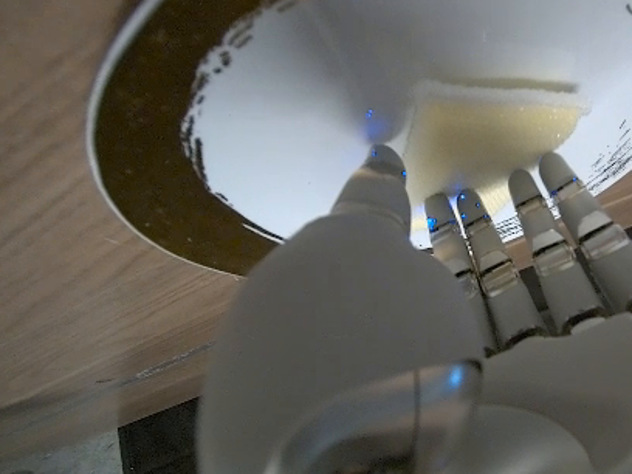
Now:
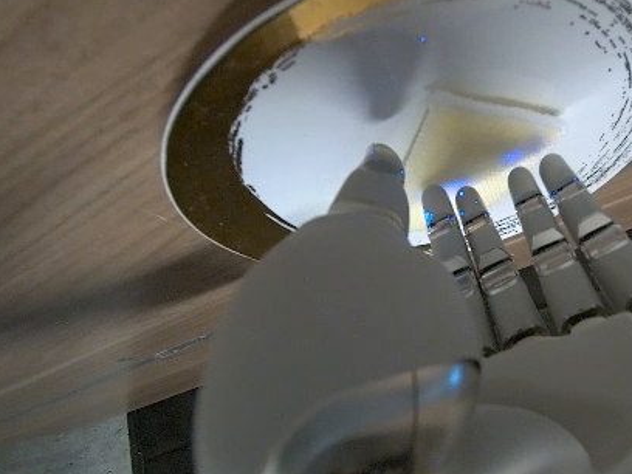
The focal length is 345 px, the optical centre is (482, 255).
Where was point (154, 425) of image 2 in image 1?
[146, 439]
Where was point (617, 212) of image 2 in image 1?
[617, 212]
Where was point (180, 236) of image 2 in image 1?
[140, 258]
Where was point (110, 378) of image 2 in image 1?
[91, 399]
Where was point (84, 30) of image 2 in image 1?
out of view
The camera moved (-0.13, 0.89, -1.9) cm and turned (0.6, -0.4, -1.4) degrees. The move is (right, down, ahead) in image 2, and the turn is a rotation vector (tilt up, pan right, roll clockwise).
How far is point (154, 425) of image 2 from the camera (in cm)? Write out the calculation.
Match in image 1: (146, 439)
Lens distortion: small, but non-square pixels can throw off triangulation
Depth ≈ 81.9 cm
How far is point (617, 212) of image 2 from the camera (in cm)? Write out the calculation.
Match in image 1: (617, 212)
Lens distortion: small
Corrected for the turn = (617, 212) rotated by (-0.6, 0.4, 1.4) degrees = (621, 219)
Parallax in y = 219 − 212 = 7 px, too small to triangulate
Depth ≈ 43.2 cm
